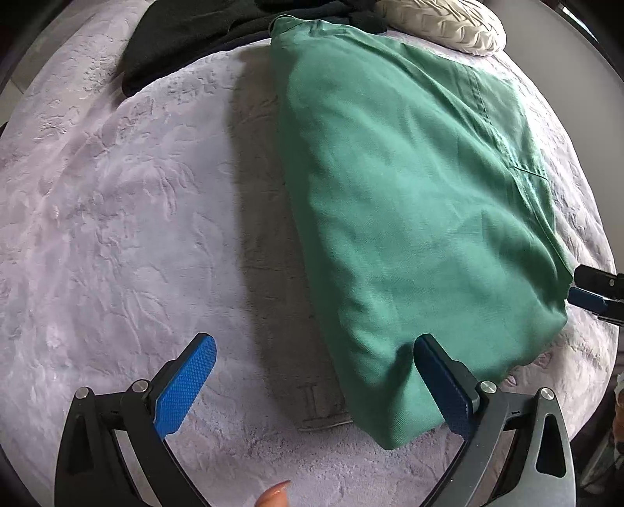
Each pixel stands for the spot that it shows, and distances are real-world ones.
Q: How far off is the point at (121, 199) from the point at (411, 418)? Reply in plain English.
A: ~27.7cm
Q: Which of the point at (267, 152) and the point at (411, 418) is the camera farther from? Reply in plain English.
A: Looks like the point at (267, 152).
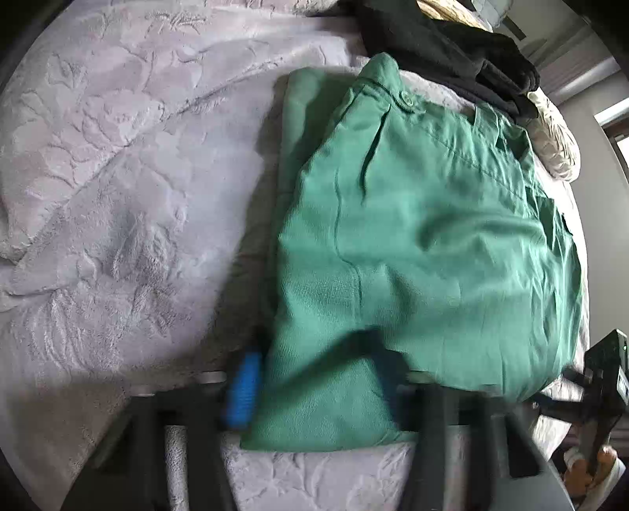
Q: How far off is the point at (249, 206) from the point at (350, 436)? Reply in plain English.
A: ~13.8cm
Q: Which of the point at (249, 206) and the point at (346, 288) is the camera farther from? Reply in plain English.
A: Looks like the point at (249, 206).
